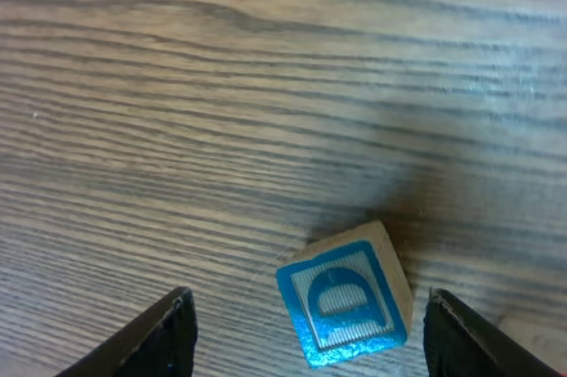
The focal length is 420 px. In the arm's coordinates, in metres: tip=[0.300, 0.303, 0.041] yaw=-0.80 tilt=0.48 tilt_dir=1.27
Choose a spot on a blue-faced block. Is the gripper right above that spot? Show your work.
Blue-faced block: pixel (342, 282)
Where the gripper would land: (323, 290)
Offset right in the image ≈ 0.005 m
Offset up in the image ≈ 0.002 m
Image right, in the arm's axes = (cos(yaw), sin(yaw)) = (cos(-0.80), sin(-0.80)) = (0.697, -0.717)
Image up, in the arm's axes = (-sin(yaw), cos(yaw)) = (0.717, 0.697)
Move = offset right × image right + offset up × image up = 0.005 × (0.697, -0.717) + 0.002 × (0.717, 0.697) = (0.005, -0.002) m
Goal = tip + move = (0.300, 0.303) + (0.005, -0.002) = (0.305, 0.301) m
Length of the move = √(0.005² + (-0.002)²) = 0.005 m
Lined up (within 0.02 m)? 0.005 < 0.02, so yes
